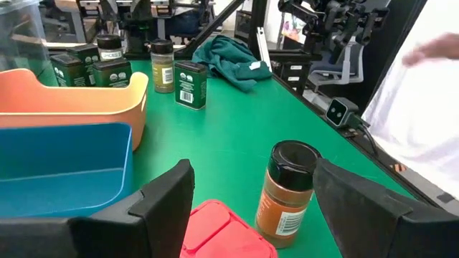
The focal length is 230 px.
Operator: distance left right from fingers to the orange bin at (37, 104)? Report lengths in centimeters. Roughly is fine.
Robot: left by 33
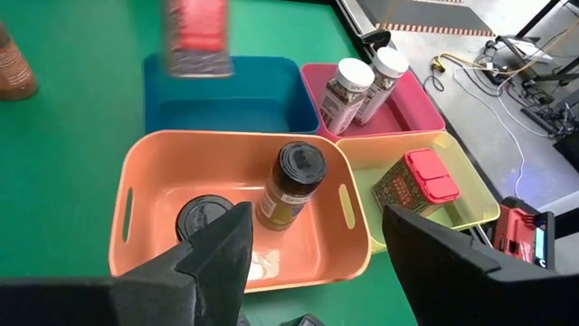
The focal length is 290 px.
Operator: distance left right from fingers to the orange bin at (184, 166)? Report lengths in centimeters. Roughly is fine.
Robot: left by 12
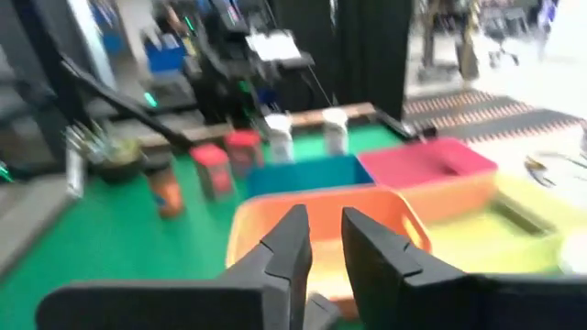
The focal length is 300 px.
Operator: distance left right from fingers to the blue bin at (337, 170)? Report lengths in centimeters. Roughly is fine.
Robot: right by 6
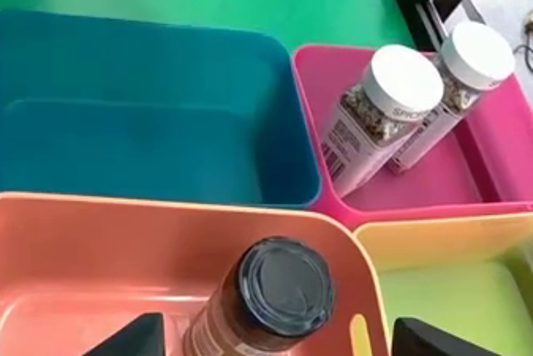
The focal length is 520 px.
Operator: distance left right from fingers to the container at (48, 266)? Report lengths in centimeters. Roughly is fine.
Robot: left by 11
